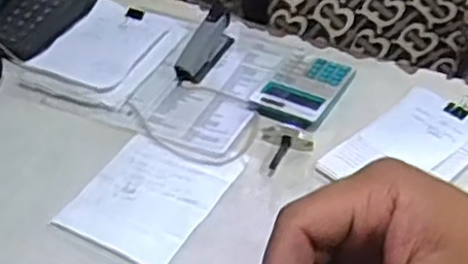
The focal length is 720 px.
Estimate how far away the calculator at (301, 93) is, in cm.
102.3
